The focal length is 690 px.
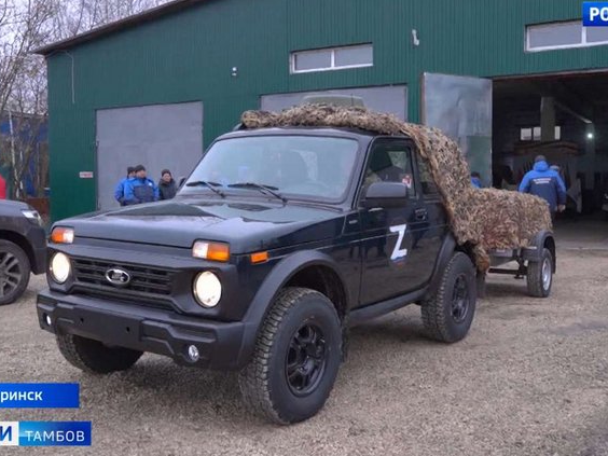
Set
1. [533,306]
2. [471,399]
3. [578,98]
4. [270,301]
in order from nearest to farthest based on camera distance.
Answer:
1. [270,301]
2. [471,399]
3. [533,306]
4. [578,98]

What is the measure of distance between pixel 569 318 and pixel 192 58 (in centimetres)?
1375

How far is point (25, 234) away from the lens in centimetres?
851

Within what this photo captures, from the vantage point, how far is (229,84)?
18.1 metres

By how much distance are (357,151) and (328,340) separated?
1518 mm

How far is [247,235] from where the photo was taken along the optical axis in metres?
3.98

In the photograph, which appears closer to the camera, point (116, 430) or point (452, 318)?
point (116, 430)

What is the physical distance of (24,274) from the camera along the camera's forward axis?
8.52 meters

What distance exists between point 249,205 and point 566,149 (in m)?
22.4

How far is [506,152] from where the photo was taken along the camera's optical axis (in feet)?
90.0

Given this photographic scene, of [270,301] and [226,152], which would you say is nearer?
[270,301]

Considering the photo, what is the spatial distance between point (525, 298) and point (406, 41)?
8.64 metres

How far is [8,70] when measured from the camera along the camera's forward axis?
88.3 feet

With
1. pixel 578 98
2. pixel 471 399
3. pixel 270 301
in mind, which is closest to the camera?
pixel 270 301

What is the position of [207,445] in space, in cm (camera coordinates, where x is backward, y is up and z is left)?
(-405, -127, 56)

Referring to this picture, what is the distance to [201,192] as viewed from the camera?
536cm

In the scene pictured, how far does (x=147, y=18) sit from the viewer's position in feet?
62.7

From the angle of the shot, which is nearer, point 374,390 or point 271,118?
point 374,390

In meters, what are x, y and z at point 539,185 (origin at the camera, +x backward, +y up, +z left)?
(-12.45, 0.76, -4.25)

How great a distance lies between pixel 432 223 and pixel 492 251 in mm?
2040

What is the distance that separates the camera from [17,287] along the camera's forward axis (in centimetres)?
846

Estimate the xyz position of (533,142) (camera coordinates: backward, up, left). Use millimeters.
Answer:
(-25804, 3185, -8568)

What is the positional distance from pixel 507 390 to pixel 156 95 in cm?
1603
